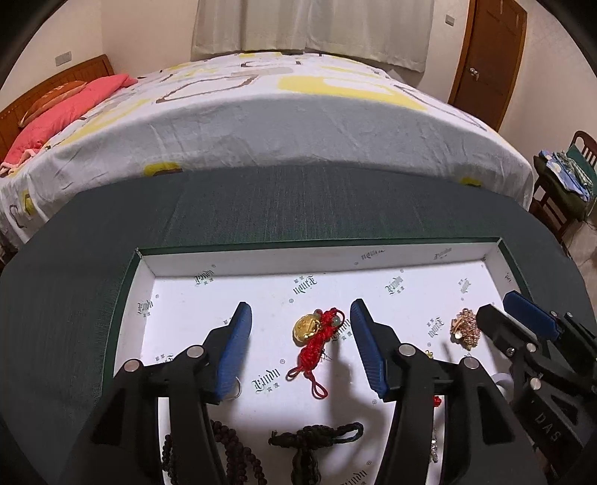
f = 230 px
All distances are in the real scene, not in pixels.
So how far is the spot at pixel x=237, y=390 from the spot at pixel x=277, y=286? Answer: About 7.9 centimetres apart.
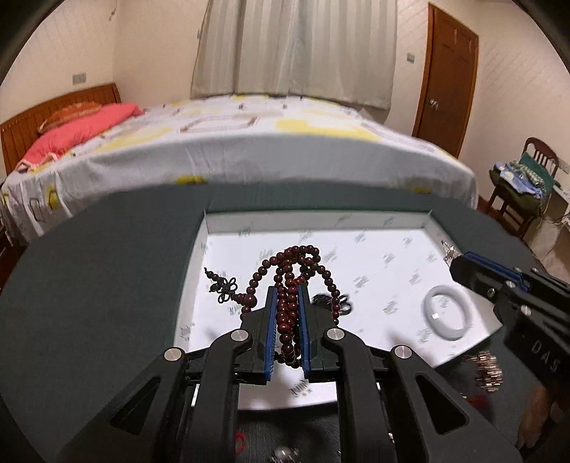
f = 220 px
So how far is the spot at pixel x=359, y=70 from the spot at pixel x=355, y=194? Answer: About 161.8 centimetres apart.
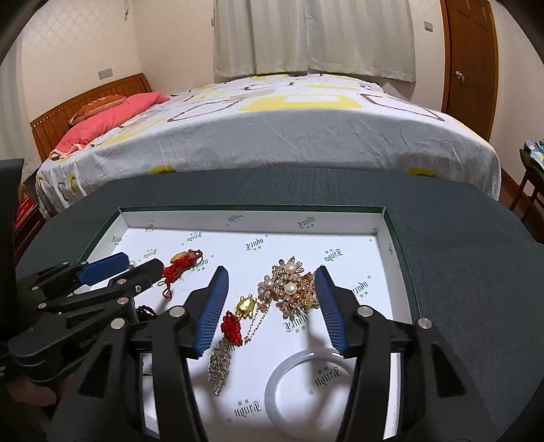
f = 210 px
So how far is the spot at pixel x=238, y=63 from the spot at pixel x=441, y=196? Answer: About 173.5 centimetres apart.
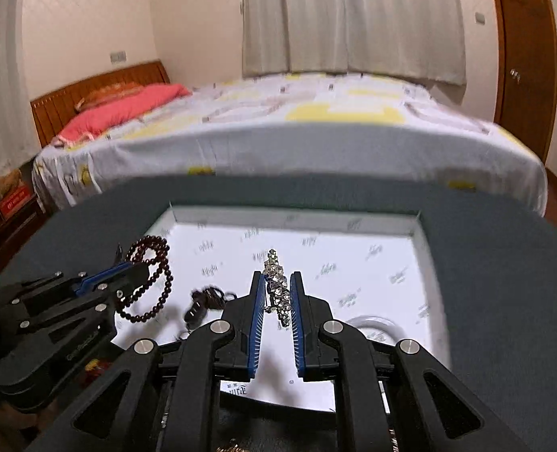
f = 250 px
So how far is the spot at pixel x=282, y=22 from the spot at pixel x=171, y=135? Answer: About 146.6 centimetres apart.
